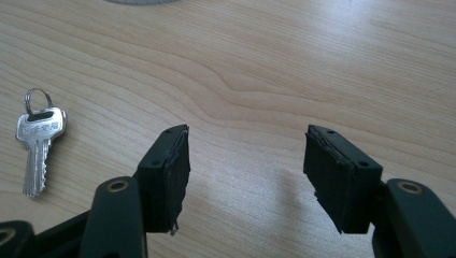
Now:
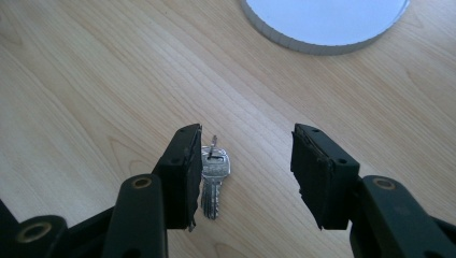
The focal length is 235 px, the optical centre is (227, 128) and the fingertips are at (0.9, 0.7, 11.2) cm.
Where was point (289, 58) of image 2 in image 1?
[139, 11]
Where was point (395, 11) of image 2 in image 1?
out of view
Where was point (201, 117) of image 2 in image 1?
[35, 86]
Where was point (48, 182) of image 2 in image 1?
out of view
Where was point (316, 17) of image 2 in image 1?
out of view
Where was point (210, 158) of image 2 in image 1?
[32, 118]
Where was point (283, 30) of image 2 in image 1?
out of view
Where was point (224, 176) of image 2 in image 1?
[54, 136]
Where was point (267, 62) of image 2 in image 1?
[115, 20]
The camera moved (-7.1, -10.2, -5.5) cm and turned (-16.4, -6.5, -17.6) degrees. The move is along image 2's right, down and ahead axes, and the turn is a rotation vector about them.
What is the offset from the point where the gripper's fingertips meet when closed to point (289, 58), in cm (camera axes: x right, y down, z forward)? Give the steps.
Match in image 1: (139, 11)
Lens distortion: small
Without the rotation = (139, 11) rotated by (16.4, 6.5, 17.6) degrees = (210, -107)
Shift in y = -107 − 58 = -165 px
Pixels from centre = -107 − 128 = -235 px
Depth = (focal length × move down − pixels from centre × move ahead) / shift = (235 × (-10.2) − (-235) × (-5.5)) / (-165) = (-2397 − 1292.5) / (-165) = -3689.5 / (-165) = 22.4 cm
Right of the camera = (x − centre x) × depth / focal length = (289 − 227) × 22.4 / 235 = 5.9 cm
Down from the camera = (y − centre y) × depth / focal length = (58 − 128) × 22.4 / 235 = -6.7 cm
Offset = (right, down, depth) − fingertips = (5.9, -6.7, 22.4) − (0.9, 0.7, 11.2) = (5.0, -7.4, 11.2) cm
If I closed now, would that point be between the fingertips? no
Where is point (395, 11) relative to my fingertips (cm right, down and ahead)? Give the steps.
Match in image 1: out of view, so can't triangulate
Depth ≈ 21.7 cm
Right of the camera ≈ 15.7 cm
Down from the camera ≈ -11.0 cm
Offset = (right, down, depth) − fingertips = (15.7, -11.0, 21.7) − (0.9, 0.7, 11.2) = (14.8, -11.7, 10.5) cm
If I closed now, would that point be between the fingertips? no
